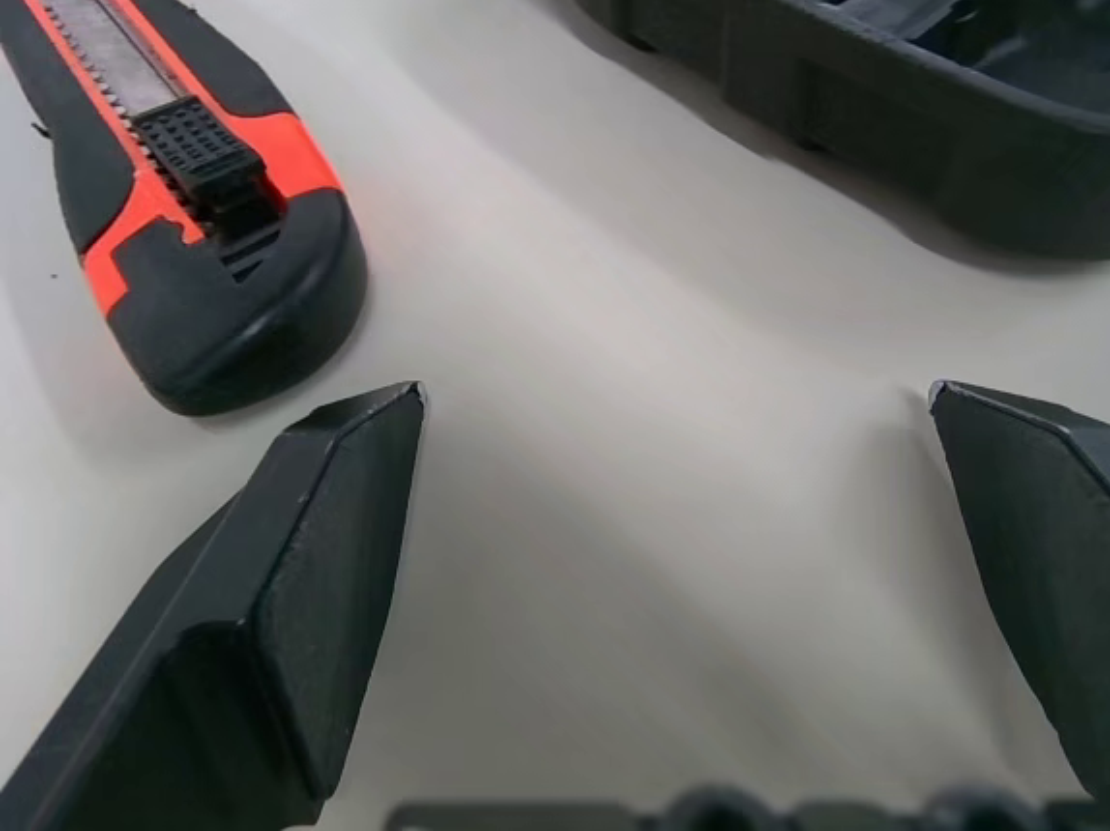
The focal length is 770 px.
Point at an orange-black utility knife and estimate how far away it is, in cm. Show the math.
Location: (213, 230)
Endpoints: (62, 203), (285, 101)
Size in the image = √((285 - 62)² + (203 - 101)²) = 245 px
Physical size ≈ 3.8 cm
Distance from the camera = focal length × physical size / size in the image = 770 × 3.8 / 245 = 11.9 cm
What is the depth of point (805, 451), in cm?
10.3
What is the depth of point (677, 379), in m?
0.109
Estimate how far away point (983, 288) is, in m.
0.118
